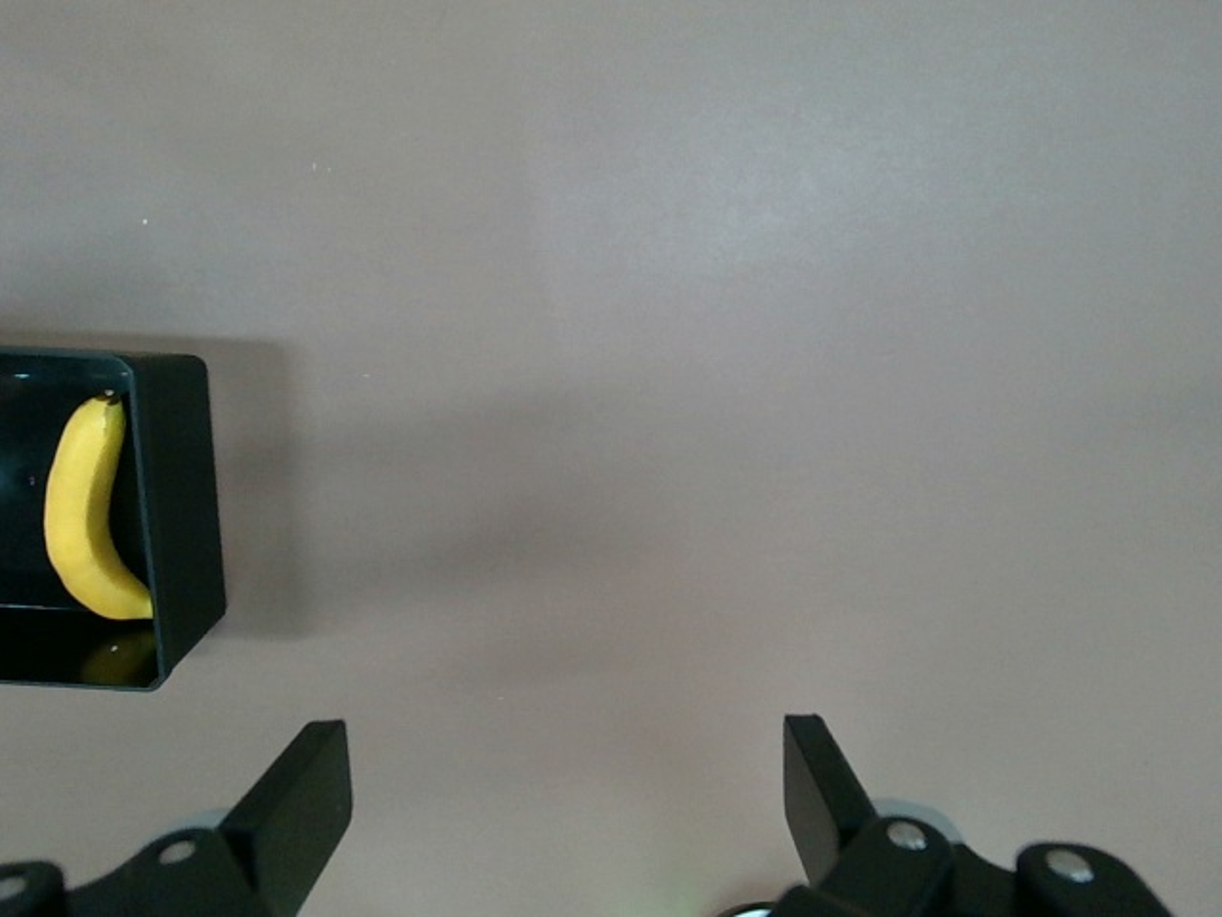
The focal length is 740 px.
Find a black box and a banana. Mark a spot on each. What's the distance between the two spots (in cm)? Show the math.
Black box: at (163, 501), depth ≈ 51.0 cm
Banana: at (83, 553), depth ≈ 54.4 cm
Offset in the image plane ≈ 9.0 cm
Depth offset = 54.4 - 51.0 = 3.4 cm
Total distance = √(offset in the image plane² + depth offset²) = √(9.0² + 3.4²) = 9.6 cm
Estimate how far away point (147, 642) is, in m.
0.567
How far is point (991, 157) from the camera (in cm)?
51.7
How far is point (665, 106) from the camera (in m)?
0.517
